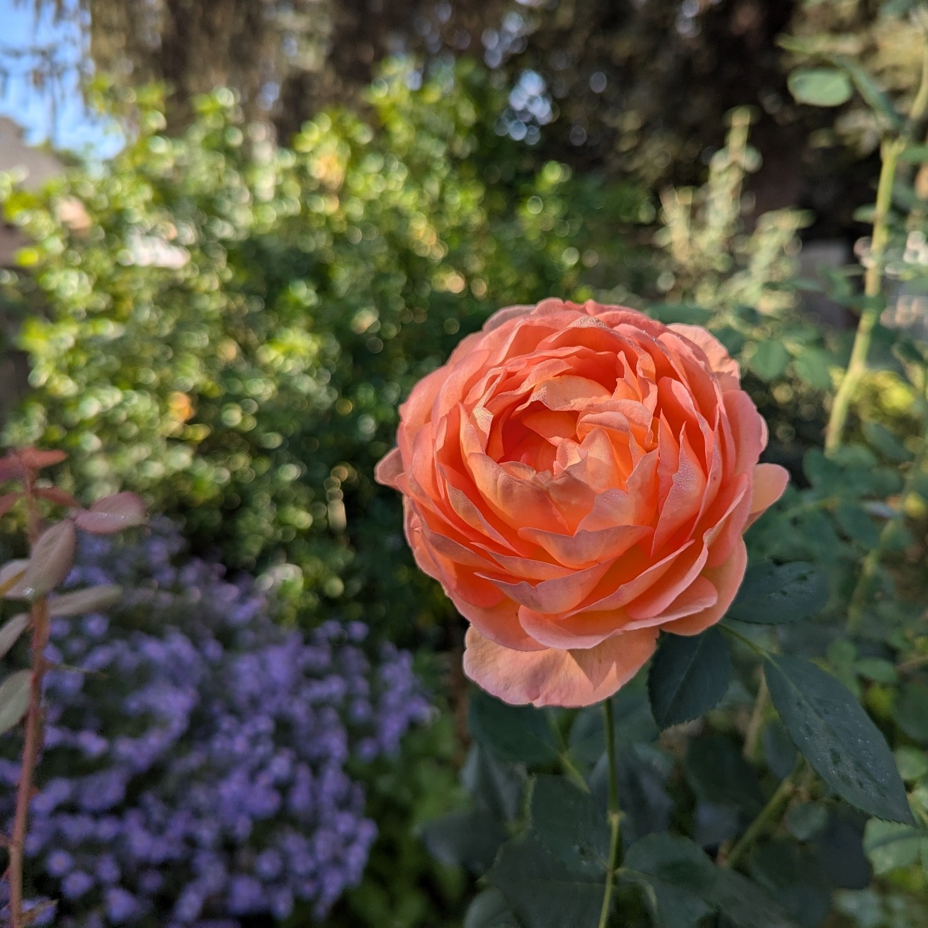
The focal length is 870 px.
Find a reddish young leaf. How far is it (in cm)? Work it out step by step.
Position in the image: (49, 559)
Edge pixels: (27, 599), (70, 522)
Span in pixels = √((70 − 27)² + (599 − 522)²) = 88 px
True span ≈ 2.3 cm
Distance = focal length × true span ÷ span in pixels = 870 × 2.3 ÷ 88 = 22.7 cm
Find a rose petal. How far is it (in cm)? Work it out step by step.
Position in the image: (557, 670)
Edge pixels: (466, 673), (648, 658)
Span in pixels = √((648 − 466)² + (673 − 658)²) = 183 px
True span ≈ 4.3 cm
Distance = focal length × true span ÷ span in pixels = 870 × 4.3 ÷ 183 = 20.4 cm
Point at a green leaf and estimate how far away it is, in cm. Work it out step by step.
Position in the image: (837, 737)
Edge pixels: (773, 658), (905, 822)
Span in pixels = √((905 − 773)² + (822 − 658)²) = 211 px
True span ≈ 5.2 cm
Distance = focal length × true span ÷ span in pixels = 870 × 5.2 ÷ 211 = 21.4 cm
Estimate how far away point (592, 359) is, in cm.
22.1
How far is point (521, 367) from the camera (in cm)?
21.3
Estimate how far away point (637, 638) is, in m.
0.204
